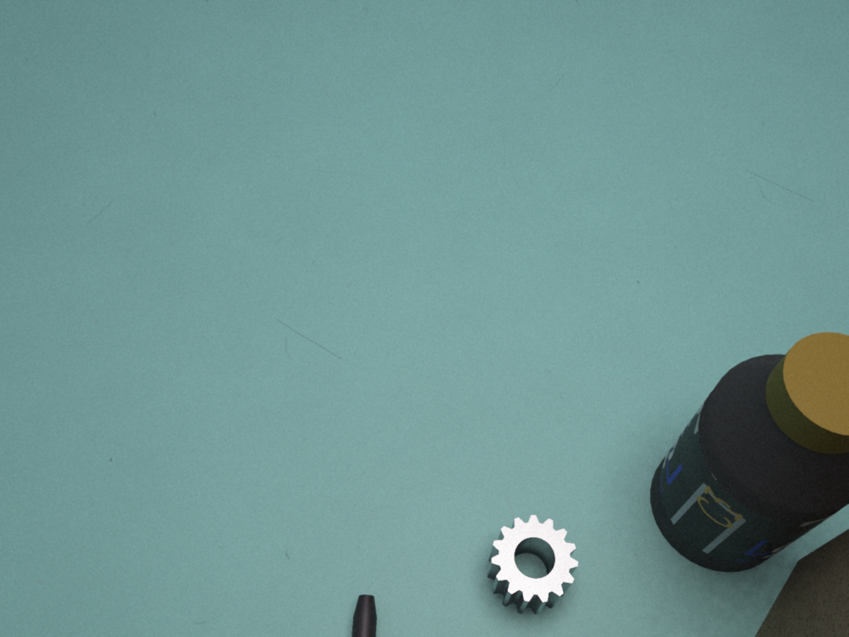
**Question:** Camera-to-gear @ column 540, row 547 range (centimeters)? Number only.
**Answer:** 29.4

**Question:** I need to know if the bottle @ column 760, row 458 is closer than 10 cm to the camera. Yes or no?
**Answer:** no

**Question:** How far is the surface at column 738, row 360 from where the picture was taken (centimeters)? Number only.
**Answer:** 34.4

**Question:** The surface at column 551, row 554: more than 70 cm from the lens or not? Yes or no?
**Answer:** no

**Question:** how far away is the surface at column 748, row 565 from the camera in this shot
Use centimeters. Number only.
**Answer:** 29.6

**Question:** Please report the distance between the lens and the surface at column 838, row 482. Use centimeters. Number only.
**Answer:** 23.4

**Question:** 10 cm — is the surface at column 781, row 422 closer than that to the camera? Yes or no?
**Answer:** no

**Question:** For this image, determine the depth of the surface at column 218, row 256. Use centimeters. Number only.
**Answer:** 36.7

